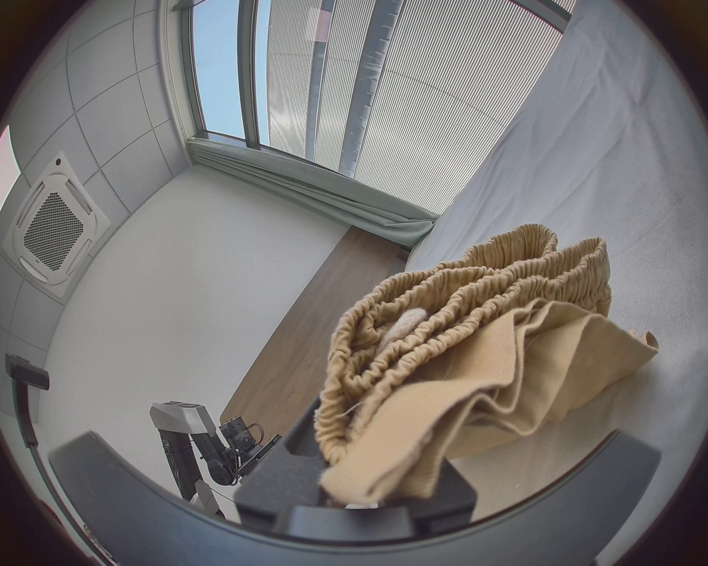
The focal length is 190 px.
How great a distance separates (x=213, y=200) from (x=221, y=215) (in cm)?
25.0

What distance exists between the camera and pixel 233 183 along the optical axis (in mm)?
1456

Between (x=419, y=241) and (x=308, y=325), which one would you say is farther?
(x=419, y=241)

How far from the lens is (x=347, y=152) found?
105.3 cm

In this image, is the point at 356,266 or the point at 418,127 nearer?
the point at 418,127

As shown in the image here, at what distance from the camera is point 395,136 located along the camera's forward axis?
0.860 m

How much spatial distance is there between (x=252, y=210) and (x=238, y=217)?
124 mm

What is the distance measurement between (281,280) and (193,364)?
0.714m

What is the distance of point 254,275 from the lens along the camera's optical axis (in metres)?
1.112

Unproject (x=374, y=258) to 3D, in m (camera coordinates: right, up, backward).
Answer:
(0.142, 0.171, -1.278)

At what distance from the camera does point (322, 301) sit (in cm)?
108.2

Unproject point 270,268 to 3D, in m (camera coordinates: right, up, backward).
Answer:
(-0.522, 0.097, -1.149)

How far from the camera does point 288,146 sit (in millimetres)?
1209

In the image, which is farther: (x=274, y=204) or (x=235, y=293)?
(x=274, y=204)

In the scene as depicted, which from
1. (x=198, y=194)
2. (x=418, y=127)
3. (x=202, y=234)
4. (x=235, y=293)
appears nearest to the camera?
(x=418, y=127)

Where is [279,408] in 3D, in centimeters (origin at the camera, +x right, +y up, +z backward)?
(-35.4, -60.0, -78.1)

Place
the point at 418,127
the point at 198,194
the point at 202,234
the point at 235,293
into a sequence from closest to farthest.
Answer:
the point at 418,127
the point at 235,293
the point at 202,234
the point at 198,194

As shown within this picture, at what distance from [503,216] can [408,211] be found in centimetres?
81.1

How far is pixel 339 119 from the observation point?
0.912m

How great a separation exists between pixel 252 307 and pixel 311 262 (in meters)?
0.450

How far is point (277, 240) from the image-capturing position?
1.250m

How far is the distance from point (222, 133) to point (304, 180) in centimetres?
122.8

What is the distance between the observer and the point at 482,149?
703 mm
